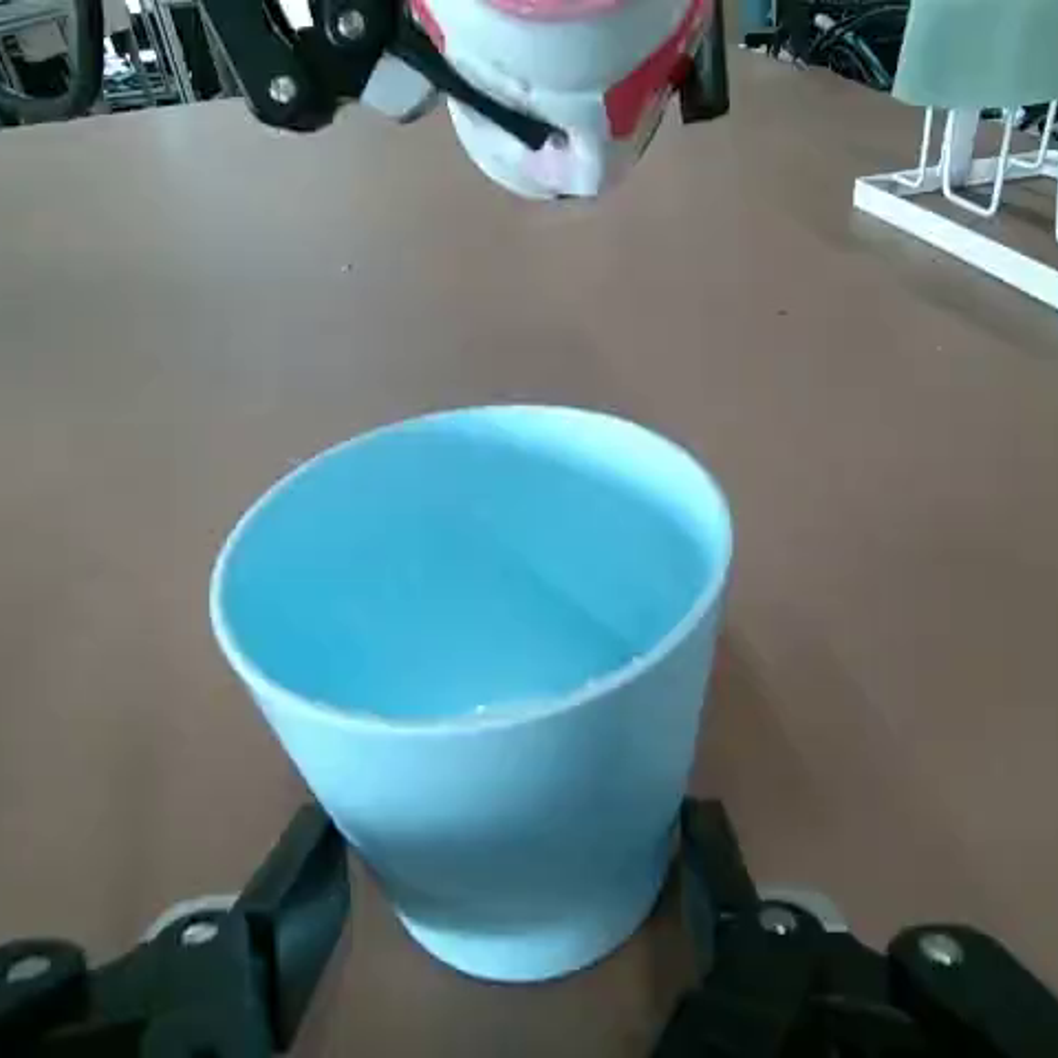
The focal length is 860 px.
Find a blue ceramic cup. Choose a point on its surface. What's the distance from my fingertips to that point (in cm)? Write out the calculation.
Where the fingertips would meet: pixel (518, 831), depth: about 15.6 cm
Blue ceramic cup: pixel (466, 607), depth: about 17.2 cm
Forward = object depth - fingertip depth = 17.2 - 15.6 = 1.6 cm
Right of the fingertips: about -1.1 cm
Down from the fingertips: about -4.0 cm
Distance = sqrt(forward^2 + right^2 + down^2) = sqrt(1.6^2 + (-1.1)^2 + (-4.0)^2) = 4.4 cm
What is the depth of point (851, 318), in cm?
37.5
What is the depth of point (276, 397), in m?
0.361
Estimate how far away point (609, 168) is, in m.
0.219
